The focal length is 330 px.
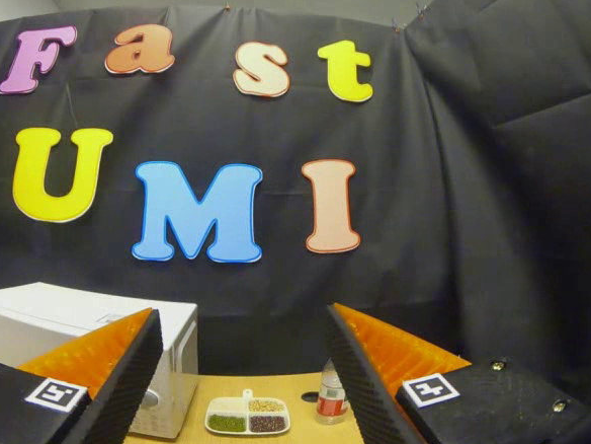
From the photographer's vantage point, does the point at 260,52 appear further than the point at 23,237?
Yes

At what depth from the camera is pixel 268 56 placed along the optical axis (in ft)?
3.012

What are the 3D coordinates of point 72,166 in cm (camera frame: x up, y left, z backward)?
(16.4, 63.9, -76.1)

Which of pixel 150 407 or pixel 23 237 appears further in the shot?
pixel 23 237

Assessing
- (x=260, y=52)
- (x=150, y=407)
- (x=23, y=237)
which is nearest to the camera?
(x=150, y=407)

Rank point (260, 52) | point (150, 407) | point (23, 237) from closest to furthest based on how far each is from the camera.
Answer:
point (150, 407), point (23, 237), point (260, 52)

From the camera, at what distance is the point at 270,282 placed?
839mm

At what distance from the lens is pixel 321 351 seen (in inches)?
33.00

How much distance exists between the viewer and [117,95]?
2.659 ft

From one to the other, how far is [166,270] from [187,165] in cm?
32.6

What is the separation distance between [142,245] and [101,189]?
218 millimetres

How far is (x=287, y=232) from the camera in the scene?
33.84 inches

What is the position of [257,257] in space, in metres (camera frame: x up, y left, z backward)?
(-0.107, 0.096, -0.836)

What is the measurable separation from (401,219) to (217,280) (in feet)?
1.765

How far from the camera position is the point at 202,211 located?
0.824 m

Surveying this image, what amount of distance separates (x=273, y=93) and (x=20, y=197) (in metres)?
0.859

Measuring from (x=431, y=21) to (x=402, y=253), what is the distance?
0.842m

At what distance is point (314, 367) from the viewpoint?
2.722ft

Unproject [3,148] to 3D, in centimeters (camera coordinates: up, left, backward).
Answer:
(22.6, 90.2, -68.1)

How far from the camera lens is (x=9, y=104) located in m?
0.691

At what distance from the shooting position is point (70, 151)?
2.503 feet

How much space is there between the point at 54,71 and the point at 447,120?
1305 mm

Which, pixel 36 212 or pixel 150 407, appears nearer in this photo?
pixel 150 407
